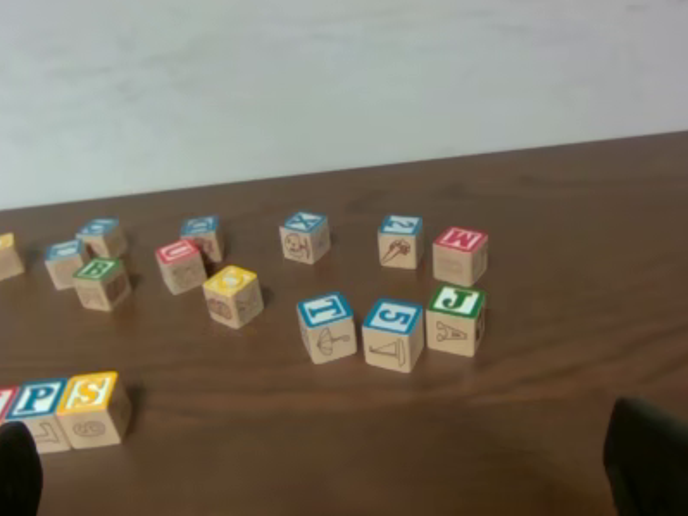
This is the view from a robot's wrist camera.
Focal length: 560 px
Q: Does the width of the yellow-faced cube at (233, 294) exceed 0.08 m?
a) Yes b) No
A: b) No
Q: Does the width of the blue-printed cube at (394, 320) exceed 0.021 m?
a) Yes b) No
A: a) Yes
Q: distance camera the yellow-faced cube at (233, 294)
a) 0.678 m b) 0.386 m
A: b) 0.386 m
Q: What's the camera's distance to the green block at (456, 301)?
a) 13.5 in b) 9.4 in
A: a) 13.5 in
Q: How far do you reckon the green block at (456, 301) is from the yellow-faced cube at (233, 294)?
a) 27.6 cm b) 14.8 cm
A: b) 14.8 cm
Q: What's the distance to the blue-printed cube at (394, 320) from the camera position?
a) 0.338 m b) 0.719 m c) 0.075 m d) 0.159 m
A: a) 0.338 m
